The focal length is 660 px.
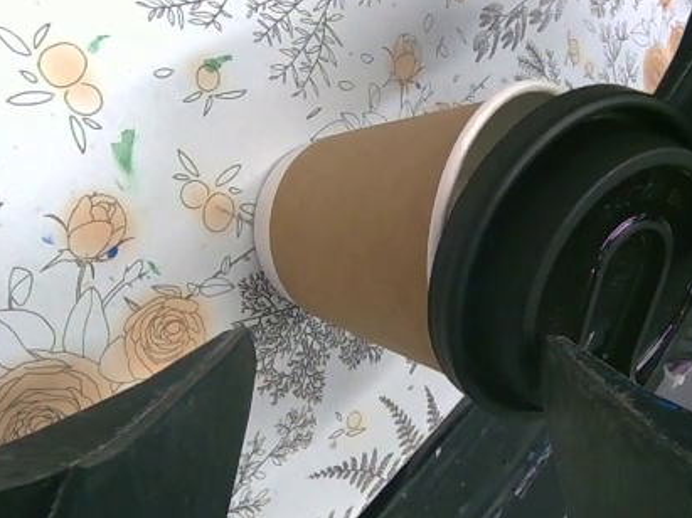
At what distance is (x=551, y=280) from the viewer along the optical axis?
142 millimetres

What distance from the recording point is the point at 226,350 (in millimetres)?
132

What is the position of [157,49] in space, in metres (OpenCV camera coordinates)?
(-0.055, -0.062, 0.200)

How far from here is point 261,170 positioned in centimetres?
22.7

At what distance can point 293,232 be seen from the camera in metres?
0.20

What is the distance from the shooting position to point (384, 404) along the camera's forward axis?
27.5 cm

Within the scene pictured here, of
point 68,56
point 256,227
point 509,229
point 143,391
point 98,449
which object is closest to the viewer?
point 98,449

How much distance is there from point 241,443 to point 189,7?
0.439 ft

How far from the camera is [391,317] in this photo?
0.549 feet

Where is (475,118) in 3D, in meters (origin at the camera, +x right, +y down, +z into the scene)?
(0.031, -0.033, 0.155)

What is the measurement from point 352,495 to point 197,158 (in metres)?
0.15

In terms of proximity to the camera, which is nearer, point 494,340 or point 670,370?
point 494,340

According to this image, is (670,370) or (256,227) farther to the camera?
(670,370)

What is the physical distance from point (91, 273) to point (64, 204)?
2.0 centimetres

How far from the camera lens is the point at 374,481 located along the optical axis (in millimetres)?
274

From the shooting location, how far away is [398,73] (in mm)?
265

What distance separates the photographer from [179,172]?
0.21 m

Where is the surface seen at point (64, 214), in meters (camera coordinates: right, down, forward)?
(-0.076, -0.012, 0.186)

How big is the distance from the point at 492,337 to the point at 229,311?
105 millimetres

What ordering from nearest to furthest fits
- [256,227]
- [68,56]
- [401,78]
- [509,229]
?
1. [509,229]
2. [68,56]
3. [256,227]
4. [401,78]

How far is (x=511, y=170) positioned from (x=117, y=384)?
0.13 meters

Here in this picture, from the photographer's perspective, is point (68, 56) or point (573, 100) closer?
point (573, 100)

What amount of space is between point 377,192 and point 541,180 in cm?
4.5
